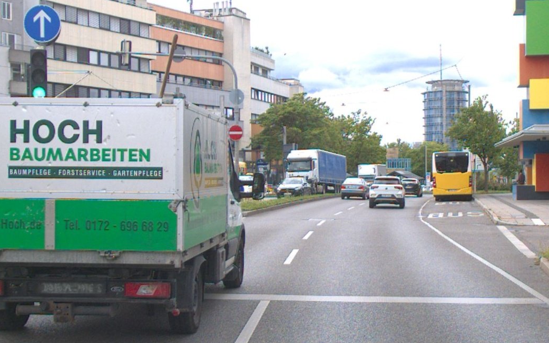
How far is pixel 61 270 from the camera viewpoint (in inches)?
252

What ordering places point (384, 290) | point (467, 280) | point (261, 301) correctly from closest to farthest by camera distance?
point (261, 301), point (384, 290), point (467, 280)

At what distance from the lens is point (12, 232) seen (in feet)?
20.9

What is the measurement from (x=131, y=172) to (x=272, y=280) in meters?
6.43

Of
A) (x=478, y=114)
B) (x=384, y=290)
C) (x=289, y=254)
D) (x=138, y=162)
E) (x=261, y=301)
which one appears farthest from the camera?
(x=478, y=114)

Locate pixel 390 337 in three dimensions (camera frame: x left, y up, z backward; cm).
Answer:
(-112, -152, -810)

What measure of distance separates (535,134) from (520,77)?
16.2ft

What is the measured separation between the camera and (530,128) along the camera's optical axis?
40.0 meters

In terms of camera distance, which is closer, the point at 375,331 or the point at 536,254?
the point at 375,331

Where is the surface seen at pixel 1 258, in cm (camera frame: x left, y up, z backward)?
(199, -61, -637)

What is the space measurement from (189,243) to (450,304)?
419 centimetres

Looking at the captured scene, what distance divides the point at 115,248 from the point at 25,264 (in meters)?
0.69

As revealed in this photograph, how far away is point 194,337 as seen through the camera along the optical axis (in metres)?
8.11

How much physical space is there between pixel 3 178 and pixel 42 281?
1320 millimetres

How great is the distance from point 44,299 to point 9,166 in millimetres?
1108

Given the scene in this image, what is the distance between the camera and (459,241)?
19753mm

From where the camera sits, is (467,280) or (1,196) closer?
(1,196)

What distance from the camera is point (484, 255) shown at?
16129 millimetres

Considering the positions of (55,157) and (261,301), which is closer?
(55,157)

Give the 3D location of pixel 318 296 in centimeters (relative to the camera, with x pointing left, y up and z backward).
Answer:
(-57, -153, -1094)

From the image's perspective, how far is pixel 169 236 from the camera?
6.35 metres

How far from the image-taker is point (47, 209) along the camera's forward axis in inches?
250

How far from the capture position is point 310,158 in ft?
255
